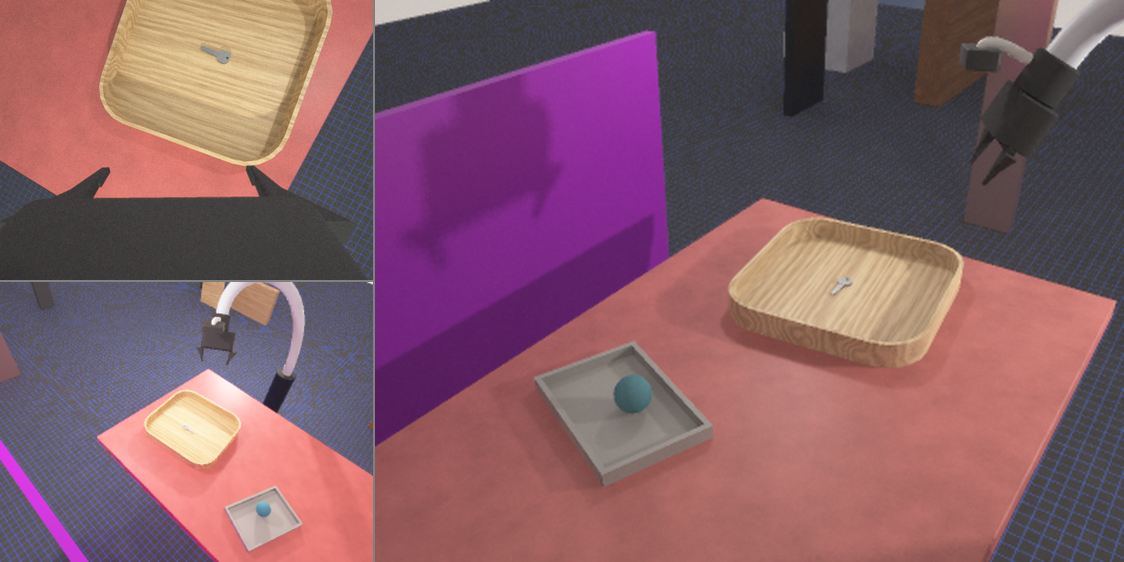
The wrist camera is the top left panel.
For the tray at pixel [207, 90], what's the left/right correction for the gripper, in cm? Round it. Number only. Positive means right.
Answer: 3
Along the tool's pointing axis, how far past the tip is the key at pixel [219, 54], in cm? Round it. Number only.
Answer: 24
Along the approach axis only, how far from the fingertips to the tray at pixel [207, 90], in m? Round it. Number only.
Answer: 0.22
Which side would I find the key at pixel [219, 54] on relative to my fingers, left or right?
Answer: right
